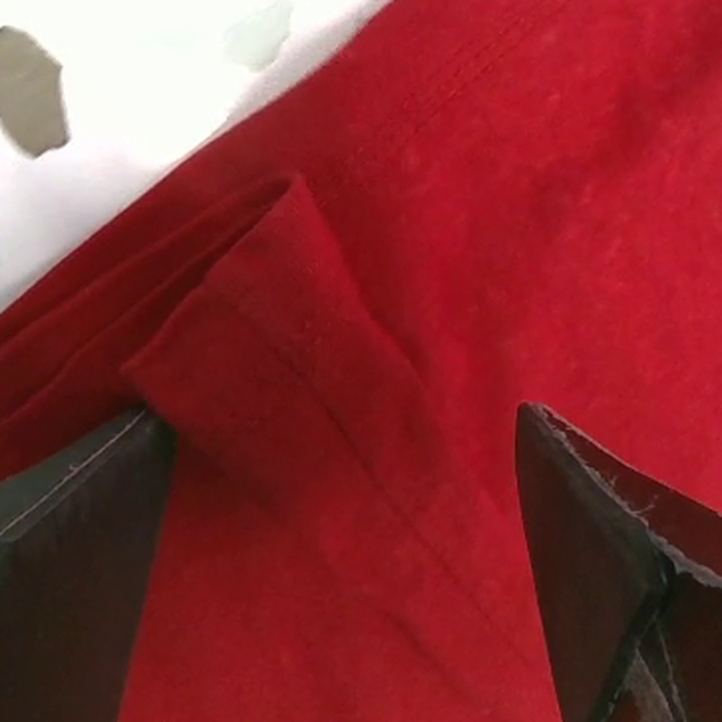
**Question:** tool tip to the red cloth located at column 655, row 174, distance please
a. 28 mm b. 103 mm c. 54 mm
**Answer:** b

